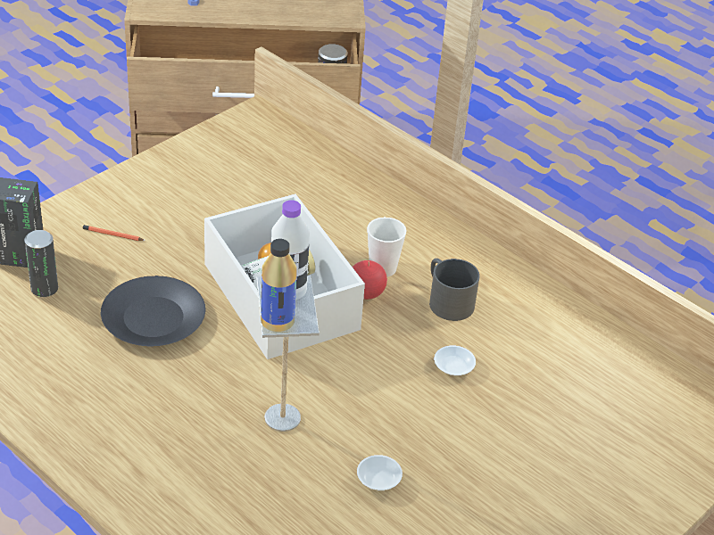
Q1. How far is the bowl at (x=454, y=360) from where the picture was taken?
A1. 2.60 m

Q2. what's the real distance the can at (x=41, y=263) to the cup at (x=386, y=242)
A2. 0.67 m

Q3. what depth is the spot at pixel (x=619, y=503) at
A3. 2.37 m

Q4. Depth estimate for the can at (x=41, y=263), please.
A4. 2.61 m

Q5. Is the cup at (x=386, y=242) less than 3.5 m away from where the picture was taken?
A5. Yes

